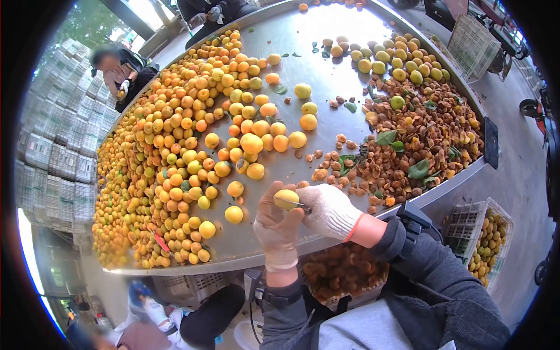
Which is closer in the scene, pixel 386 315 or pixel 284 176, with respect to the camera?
pixel 386 315

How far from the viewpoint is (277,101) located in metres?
0.521

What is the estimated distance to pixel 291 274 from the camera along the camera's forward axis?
289 millimetres

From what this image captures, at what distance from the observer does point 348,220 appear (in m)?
0.255

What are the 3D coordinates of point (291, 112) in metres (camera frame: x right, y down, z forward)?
(0.010, -0.191, 0.508)

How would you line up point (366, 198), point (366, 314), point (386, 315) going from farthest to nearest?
point (366, 198), point (366, 314), point (386, 315)

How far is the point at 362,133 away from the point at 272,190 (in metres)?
0.304

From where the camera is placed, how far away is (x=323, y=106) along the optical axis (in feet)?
1.563

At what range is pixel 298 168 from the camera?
18.11 inches

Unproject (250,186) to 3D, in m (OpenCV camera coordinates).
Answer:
(-0.106, 0.026, 0.496)

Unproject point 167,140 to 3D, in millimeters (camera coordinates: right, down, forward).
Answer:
(-443, -135, 543)

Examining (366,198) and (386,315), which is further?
(366,198)

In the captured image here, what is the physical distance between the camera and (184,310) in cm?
62.1

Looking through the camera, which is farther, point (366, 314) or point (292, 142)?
point (292, 142)

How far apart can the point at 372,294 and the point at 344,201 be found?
431 millimetres

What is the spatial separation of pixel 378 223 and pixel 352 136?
260 mm

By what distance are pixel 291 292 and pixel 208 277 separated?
736 millimetres

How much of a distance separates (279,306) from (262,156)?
15.15 inches

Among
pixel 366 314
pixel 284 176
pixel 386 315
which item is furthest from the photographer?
pixel 284 176

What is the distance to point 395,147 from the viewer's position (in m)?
0.379

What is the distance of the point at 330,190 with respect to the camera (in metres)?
0.287

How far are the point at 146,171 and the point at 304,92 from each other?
0.649 metres

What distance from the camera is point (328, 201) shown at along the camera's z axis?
0.266 metres
